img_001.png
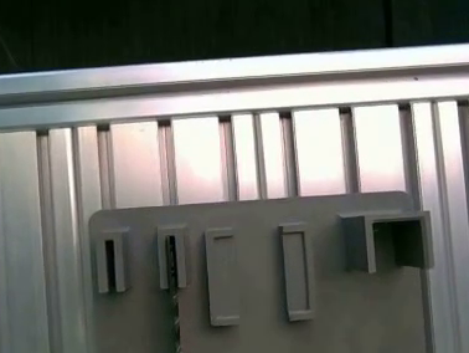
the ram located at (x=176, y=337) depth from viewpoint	29.5 centimetres
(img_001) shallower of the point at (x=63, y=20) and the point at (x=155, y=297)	the point at (x=155, y=297)
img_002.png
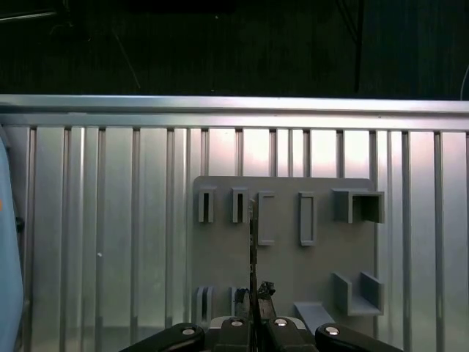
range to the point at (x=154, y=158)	33.4 centimetres
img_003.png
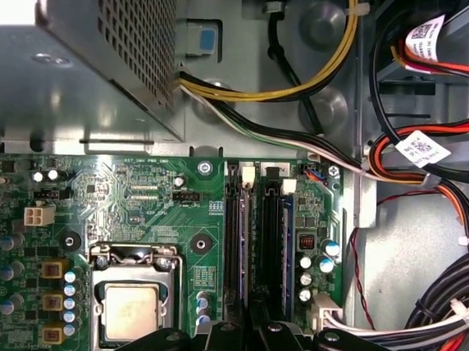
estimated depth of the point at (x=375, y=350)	8.7 centimetres
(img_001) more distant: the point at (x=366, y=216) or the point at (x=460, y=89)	the point at (x=460, y=89)
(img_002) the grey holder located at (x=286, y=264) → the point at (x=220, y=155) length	14.5 centimetres
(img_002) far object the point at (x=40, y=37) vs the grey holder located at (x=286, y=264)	the point at (x=40, y=37)
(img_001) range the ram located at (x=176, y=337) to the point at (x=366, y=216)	13.4 centimetres
